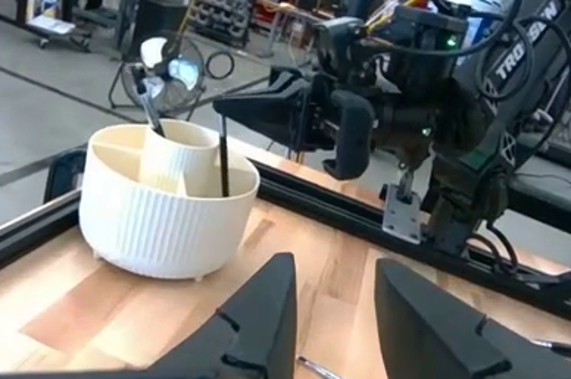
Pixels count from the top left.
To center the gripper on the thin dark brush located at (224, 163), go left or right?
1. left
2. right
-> 1.
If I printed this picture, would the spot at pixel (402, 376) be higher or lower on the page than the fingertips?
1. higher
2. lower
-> 2.
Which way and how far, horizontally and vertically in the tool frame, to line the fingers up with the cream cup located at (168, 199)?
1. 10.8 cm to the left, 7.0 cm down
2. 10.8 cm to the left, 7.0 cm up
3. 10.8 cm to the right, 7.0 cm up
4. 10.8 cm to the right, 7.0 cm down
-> 1.
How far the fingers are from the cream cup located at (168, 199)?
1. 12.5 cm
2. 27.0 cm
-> 2.
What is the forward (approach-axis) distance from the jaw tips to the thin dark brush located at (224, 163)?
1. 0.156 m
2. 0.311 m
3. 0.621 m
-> 2.
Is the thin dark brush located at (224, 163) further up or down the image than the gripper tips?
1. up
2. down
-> 1.
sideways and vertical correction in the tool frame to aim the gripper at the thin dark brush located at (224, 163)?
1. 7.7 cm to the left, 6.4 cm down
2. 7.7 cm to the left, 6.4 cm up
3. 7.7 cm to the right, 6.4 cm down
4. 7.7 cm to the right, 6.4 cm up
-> 1.
